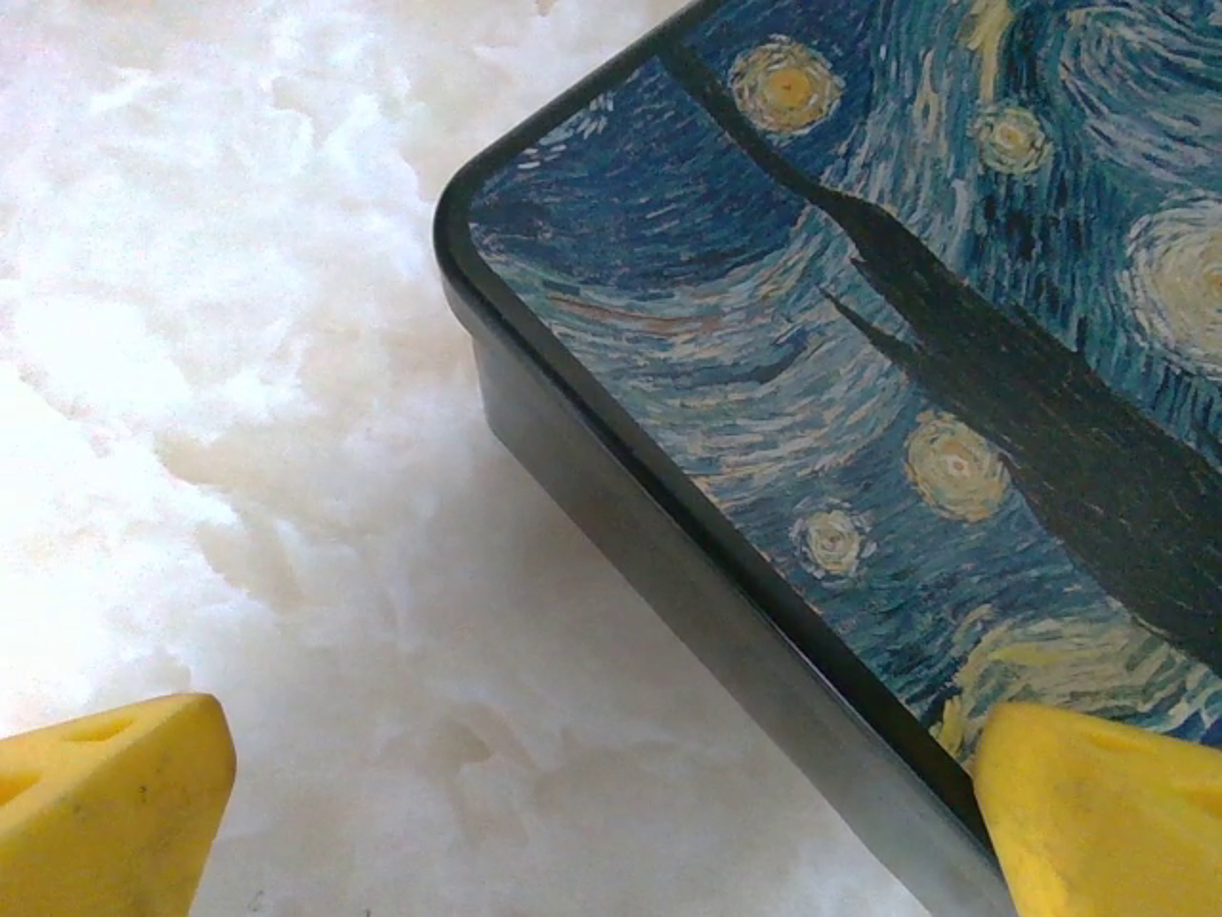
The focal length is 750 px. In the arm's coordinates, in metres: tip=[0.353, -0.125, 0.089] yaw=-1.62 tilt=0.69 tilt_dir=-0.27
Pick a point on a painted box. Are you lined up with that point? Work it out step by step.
Painted box: at (860, 268)
Where the gripper would land if lowered straight down: (554, 680)
Error right in the picture ≈ 0.035 m
Error up in the picture ≈ 0.065 m
Picture right, in the arm's axes = (cos(yaw), sin(yaw)) = (cos(-1.62), sin(-1.62)) = (-0.049, -0.999)
Picture up, in the arm's axes = (-sin(yaw), cos(yaw)) = (0.999, -0.049)
Move = error right × picture right + error up × picture up = 0.035 × (-0.049, -0.999) + 0.065 × (0.999, -0.049) = (0.063, -0.038) m
Goal = tip + move = (0.353, -0.125) + (0.063, -0.038) = (0.416, -0.163) m
Distance to move = √(0.063² + (-0.038)²) = 0.074 m
Lined up (within 0.02 m)? 0.074 ≥ 0.02, so no
